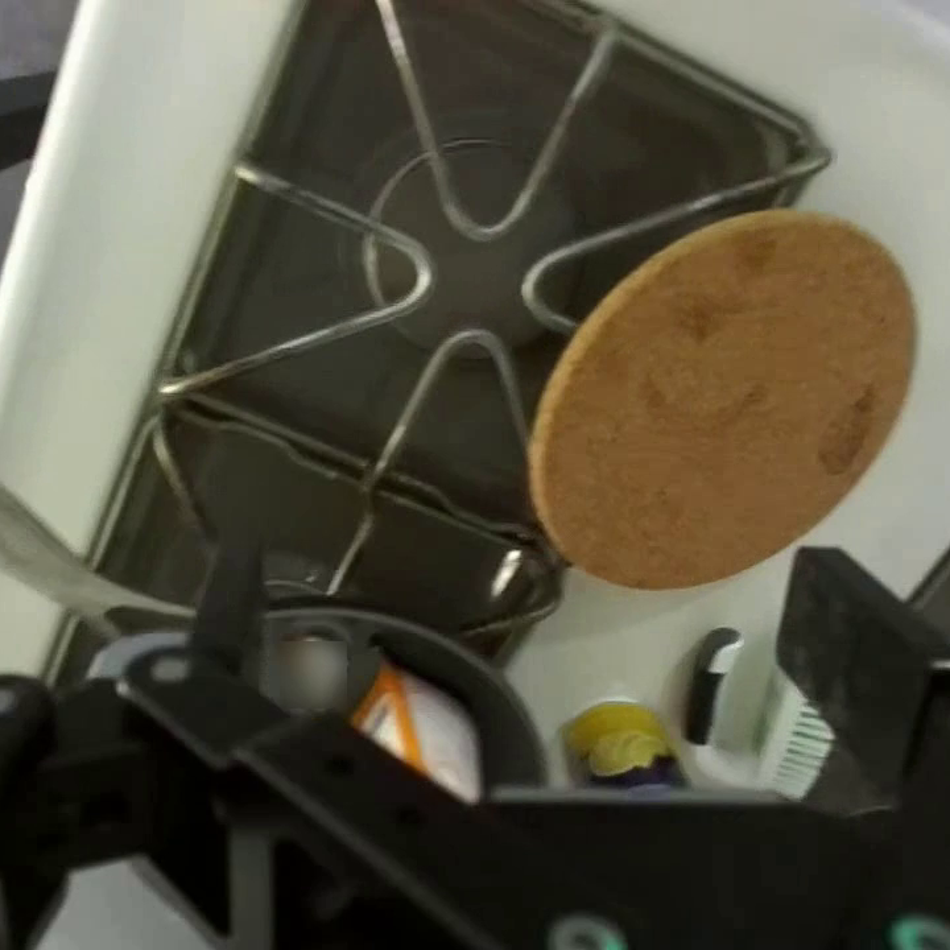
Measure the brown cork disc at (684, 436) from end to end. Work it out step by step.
Actual size: about 17.7 cm
Edges: (565, 556), (877, 243)
Size in the image = sqrt((877 - 565)^2 + (556 - 243)^2) = 442 px
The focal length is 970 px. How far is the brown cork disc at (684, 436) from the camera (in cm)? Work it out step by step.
Distance = focal length * actual size / size in the image = 970 * 17.7 / 442 = 38.8 cm
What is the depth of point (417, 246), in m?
0.410
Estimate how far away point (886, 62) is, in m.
0.381
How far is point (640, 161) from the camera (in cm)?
39.9
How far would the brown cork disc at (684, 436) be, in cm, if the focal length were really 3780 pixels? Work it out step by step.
Distance = focal length * actual size / size in the image = 3780 * 17.7 / 442 = 151.4 cm
